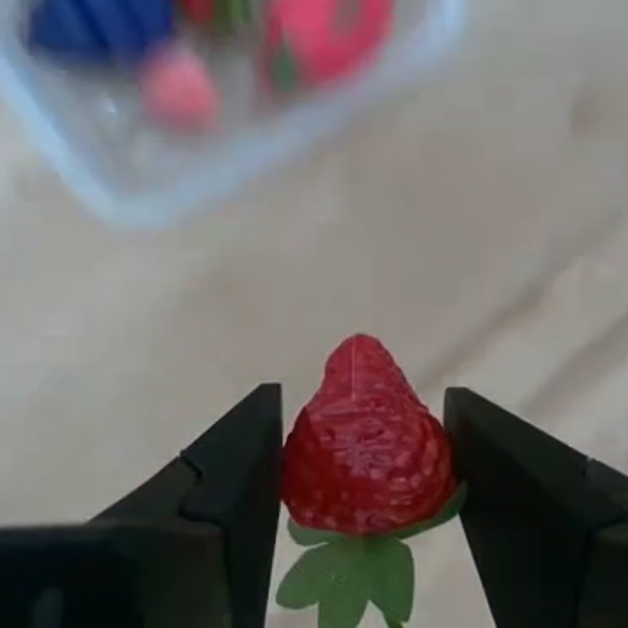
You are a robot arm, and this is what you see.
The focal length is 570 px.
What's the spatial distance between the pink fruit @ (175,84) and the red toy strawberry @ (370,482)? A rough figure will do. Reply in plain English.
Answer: Straight-line distance, the pink fruit @ (175,84) to the red toy strawberry @ (370,482): 192 millimeters.
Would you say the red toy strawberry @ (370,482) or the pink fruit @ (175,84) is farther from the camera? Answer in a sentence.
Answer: Of the red toy strawberry @ (370,482) and the pink fruit @ (175,84), the one farther from the camera is the pink fruit.
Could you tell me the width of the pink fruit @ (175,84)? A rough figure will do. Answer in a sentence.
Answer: To grasp the pink fruit @ (175,84), the gripper must open about 30 millimeters.
